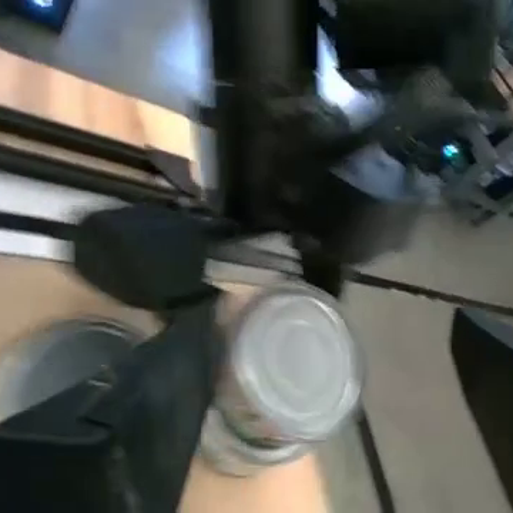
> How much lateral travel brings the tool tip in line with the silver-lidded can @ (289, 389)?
left by 17 mm
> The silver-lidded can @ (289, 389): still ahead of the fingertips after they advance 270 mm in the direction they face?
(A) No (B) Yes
A
